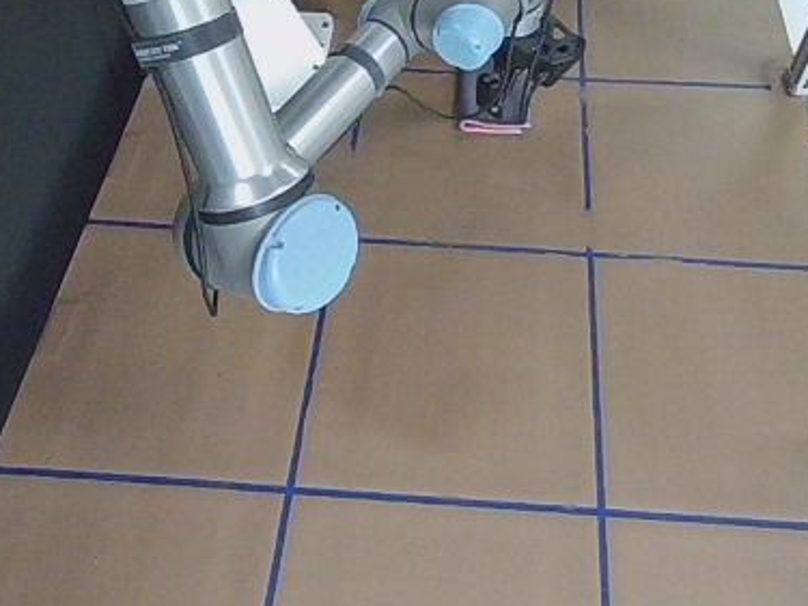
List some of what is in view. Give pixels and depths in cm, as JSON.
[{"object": "pink towel", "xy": [470, 126], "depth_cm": 137.8}]
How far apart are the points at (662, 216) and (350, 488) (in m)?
0.650
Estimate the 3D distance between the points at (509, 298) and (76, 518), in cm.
65.0
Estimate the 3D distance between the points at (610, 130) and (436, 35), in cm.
52.5
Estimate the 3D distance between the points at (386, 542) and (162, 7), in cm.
66.5
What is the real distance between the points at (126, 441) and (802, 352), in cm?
94.6
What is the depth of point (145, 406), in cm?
108.7
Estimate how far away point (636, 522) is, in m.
0.998
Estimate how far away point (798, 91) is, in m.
1.414
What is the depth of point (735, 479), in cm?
103.1
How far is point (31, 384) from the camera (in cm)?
111.1
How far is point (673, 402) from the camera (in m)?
1.092
